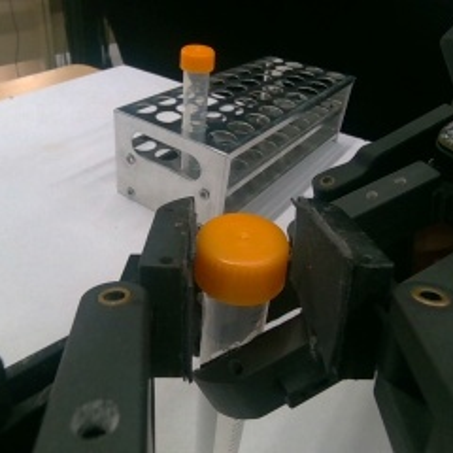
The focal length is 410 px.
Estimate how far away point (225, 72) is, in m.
0.399
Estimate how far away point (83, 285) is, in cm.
25.9
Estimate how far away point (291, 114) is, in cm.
32.5
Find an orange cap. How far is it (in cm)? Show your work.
Position in the image: (240, 240)
Edge pixels: (241, 214), (241, 304)
Apparent size = 304 - 214 = 90 px
Real size ~ 2.2 cm
Distance from the camera = focal length * real size / apparent size = 410 * 2.2 / 90 = 10.0 cm
